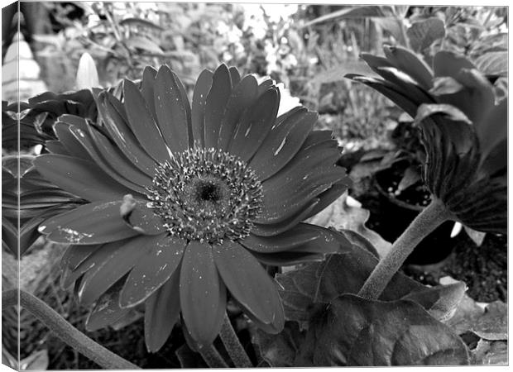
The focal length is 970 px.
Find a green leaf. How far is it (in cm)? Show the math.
Location: (352, 279)
Edges: (276, 279), (463, 290)
Apparent span = sqrt((463 - 276)^2 + (290 - 279)^2) = 187 px
Real span: about 6.5 cm
Depth = focal length * real span / apparent span = 970 * 6.5 / 187 = 33.7 cm
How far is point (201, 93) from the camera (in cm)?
31.9
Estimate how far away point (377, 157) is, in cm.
47.5
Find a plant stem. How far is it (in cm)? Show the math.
Location: (404, 248)
Edges: (362, 297), (442, 202)
Apparent span = sqrt((442 - 362)^2 + (297 - 202)^2) = 124 px
Real span: about 4.0 cm
Depth = focal length * real span / apparent span = 970 * 4.0 / 124 = 31.3 cm
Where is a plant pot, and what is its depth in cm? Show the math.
Location: (407, 213)
Edges: (381, 170), (438, 261)
Apparent span = sqrt((438 - 381)^2 + (261 - 170)^2) = 107 px
Real span: about 4.7 cm
Depth = focal length * real span / apparent span = 970 * 4.7 / 107 = 42.6 cm
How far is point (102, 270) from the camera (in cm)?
28.2
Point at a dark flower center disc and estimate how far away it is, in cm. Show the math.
Location: (206, 196)
Edges: (148, 188), (261, 206)
Apparent span = sqrt((261 - 148)^2 + (206 - 188)^2) = 114 px
Real span: about 3.7 cm
Depth = focal length * real span / apparent span = 970 * 3.7 / 114 = 31.5 cm
